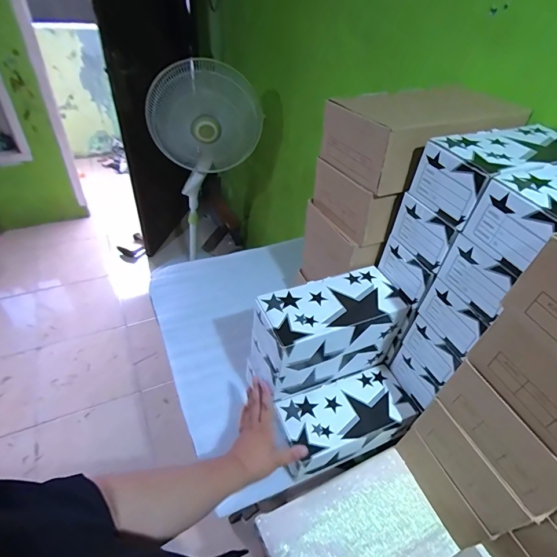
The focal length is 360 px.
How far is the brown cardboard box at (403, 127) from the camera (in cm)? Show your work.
Edges: (320, 143), (526, 122)
Actual span ≈ 39.7 cm
Span in the image = √((526 - 320)² + (143 - 122)²) = 207 px
Distance from the camera = focal length · actual span / span in the image = 360 · 39.7 / 207 = 69.0 cm
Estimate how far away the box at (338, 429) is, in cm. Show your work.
Edges: (287, 441), (408, 395)
Actual span ≈ 26.5 cm
Span in the image = √((408 - 287)² + (441 - 395)²) = 129 px
Distance from the camera = focal length · actual span / span in the image = 360 · 26.5 / 129 = 74.0 cm
